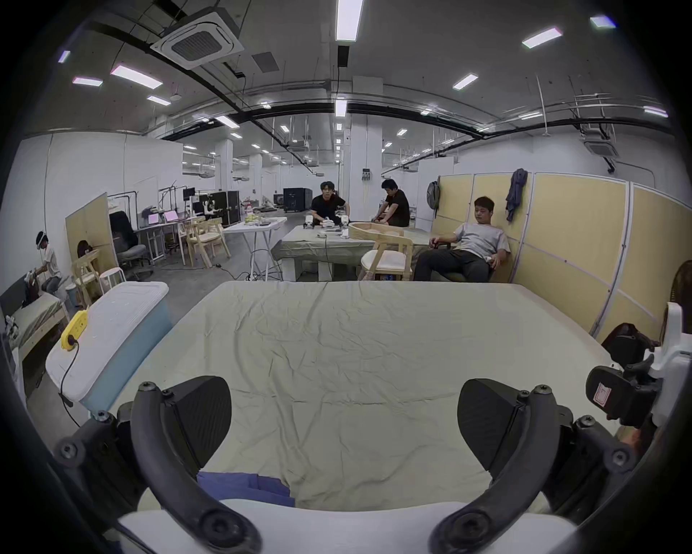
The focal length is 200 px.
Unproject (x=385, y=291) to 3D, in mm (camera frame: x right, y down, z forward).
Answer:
(196, 69, 1013)

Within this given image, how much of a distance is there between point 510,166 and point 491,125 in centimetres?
181.8

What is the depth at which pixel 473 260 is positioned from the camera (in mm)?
1440

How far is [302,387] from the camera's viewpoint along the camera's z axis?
18.96 inches

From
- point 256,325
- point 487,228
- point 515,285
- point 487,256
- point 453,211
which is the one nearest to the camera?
point 256,325

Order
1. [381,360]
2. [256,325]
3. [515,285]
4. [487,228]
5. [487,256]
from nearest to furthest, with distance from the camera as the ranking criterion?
[381,360] → [256,325] → [515,285] → [487,256] → [487,228]

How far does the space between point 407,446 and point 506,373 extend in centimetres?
41.1

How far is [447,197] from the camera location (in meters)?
2.73

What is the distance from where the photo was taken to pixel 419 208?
3765 millimetres

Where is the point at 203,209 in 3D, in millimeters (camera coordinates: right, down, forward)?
(-4211, -2025, 4858)

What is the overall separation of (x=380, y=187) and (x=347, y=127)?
236.3 cm

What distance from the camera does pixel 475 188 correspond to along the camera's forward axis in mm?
2077

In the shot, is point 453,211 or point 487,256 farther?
point 453,211

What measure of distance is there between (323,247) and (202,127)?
6.69m

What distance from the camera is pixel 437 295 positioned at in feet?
3.19

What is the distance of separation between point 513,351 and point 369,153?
6.61 metres

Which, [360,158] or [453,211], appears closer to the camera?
[453,211]

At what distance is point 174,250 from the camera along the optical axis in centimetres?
353.9

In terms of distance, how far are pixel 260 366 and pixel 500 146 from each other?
8.24m

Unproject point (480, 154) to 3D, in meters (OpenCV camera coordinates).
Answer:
(5.039, -4.620, 5.708)

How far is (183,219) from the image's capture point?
2.64 meters

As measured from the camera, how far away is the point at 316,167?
22.656ft
